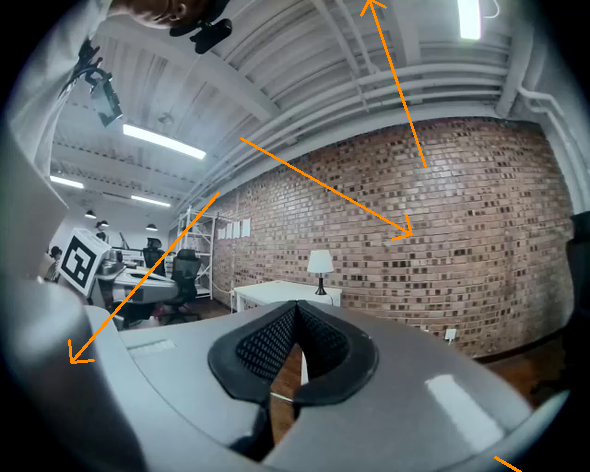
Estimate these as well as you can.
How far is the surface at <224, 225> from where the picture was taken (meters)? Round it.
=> 2.7
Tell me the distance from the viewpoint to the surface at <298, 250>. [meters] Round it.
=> 1.6
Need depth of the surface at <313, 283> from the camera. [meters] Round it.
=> 1.4
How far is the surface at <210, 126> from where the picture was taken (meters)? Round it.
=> 1.7
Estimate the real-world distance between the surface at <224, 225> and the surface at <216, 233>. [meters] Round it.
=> 0.4
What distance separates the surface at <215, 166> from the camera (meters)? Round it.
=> 2.2
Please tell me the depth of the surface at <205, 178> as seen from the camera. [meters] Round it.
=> 2.5
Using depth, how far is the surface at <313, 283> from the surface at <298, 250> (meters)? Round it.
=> 0.4
